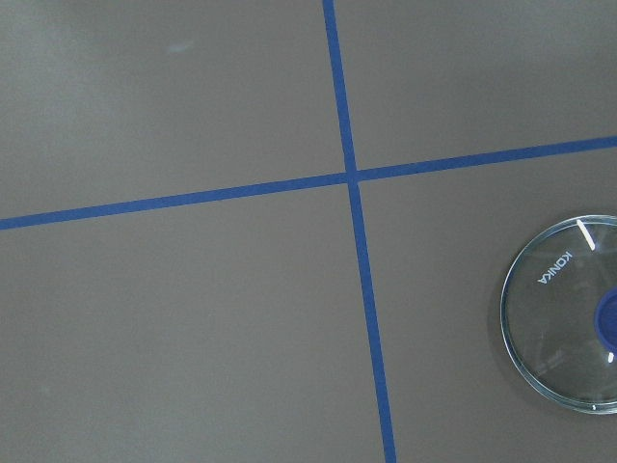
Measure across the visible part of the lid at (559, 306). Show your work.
True size: about 16.0 cm
Endpoints: (559, 223), (559, 403)
Size in the image = 403 - 223 = 180 px
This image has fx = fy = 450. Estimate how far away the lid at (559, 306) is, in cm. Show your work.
Depth = focal length * true size / size in the image = 450 * 16.0 / 180 = 40.0 cm
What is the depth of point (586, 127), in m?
0.412
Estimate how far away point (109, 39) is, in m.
0.432
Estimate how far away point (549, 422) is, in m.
0.402
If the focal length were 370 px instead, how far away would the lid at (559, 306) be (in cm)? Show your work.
Depth = focal length * true size / size in the image = 370 * 16.0 / 180 = 32.9 cm
